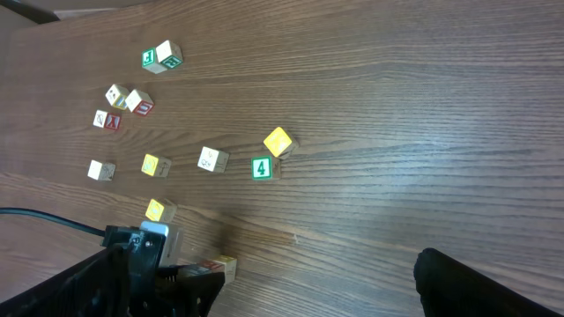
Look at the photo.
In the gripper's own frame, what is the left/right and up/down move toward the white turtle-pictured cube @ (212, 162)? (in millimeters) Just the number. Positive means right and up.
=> -97, -106
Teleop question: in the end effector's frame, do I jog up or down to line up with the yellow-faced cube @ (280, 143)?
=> down
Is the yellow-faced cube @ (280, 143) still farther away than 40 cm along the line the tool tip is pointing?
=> No.
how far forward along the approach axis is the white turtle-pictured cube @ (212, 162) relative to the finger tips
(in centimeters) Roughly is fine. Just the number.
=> 30
